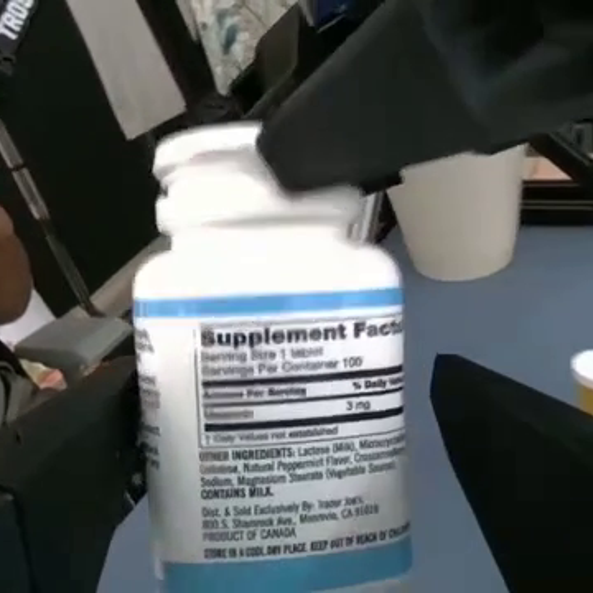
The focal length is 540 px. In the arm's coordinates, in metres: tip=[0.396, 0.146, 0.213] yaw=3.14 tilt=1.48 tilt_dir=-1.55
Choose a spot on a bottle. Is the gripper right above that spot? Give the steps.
Bottle: at (270, 298)
Where the gripper would land: (304, 389)
Gap right in the picture ≈ -0.001 m
Gap up in the picture ≈ -0.011 m (measured in the arm's xy plane; from this camera angle, the point appears above the landing spot)
Picture right, in the arm's axes = (cos(yaw), sin(yaw)) = (cos(3.14), sin(3.14)) = (-1.000, 0.002)
Picture up, in the arm's axes = (-sin(yaw), cos(yaw)) = (-0.002, -1.000)
Move = gap right × picture right + gap up × picture up = -0.001 × (-1.000, 0.002) + (-0.011) × (-0.002, -1.000) = (0.001, 0.011) m
New position = tip + move = (0.396, 0.146) + (0.001, 0.011) = (0.397, 0.157) m
Length of the move = √(0.001² + 0.011²) = 0.011 m
Lined up (within 0.02 m)? 0.011 < 0.02, so yes
